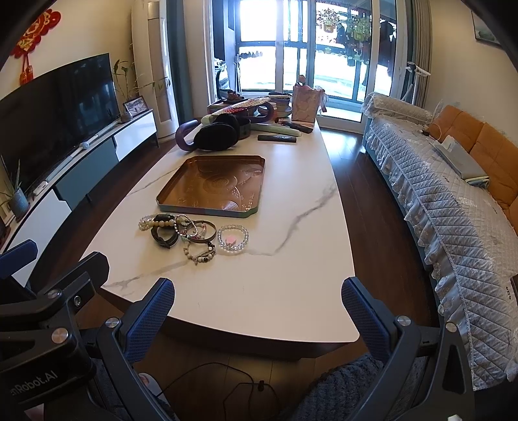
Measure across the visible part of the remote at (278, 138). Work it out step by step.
True size ≈ 14.8 cm
Opposite edges: (257, 137), (296, 139)
Size in the image = √((296 - 257)² + (139 - 137)²) = 39 px
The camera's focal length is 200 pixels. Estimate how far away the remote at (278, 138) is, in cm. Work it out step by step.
Distance from the camera = focal length × true size / size in the image = 200 × 14.8 / 39 = 75.9 cm
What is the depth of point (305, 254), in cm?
35.6
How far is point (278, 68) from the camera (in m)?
1.725
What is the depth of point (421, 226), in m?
0.716
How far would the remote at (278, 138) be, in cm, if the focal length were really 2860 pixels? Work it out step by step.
Distance from the camera = focal length × true size / size in the image = 2860 × 14.8 / 39 = 1085.3 cm
